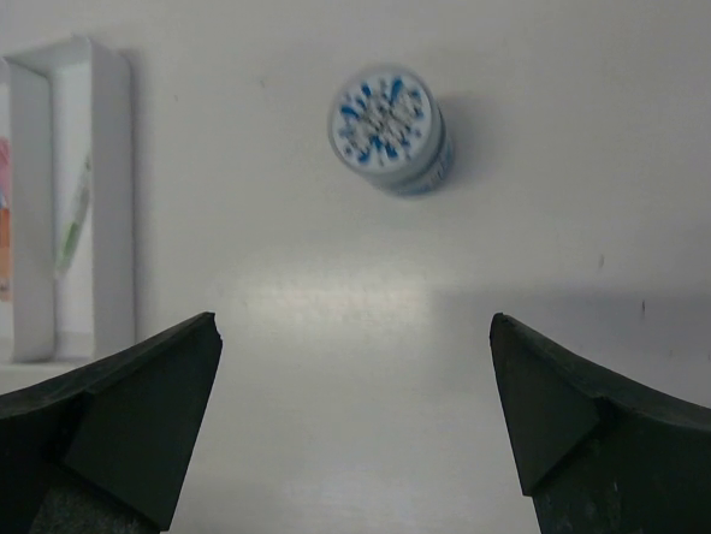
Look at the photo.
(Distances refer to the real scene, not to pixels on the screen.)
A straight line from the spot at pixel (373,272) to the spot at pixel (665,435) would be 270 millimeters long.
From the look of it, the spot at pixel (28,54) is 412 millimeters from the camera.
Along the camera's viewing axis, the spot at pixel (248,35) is 367 millimeters out.
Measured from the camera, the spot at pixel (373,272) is 327 millimeters away.
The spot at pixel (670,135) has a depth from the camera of 269 millimeters.
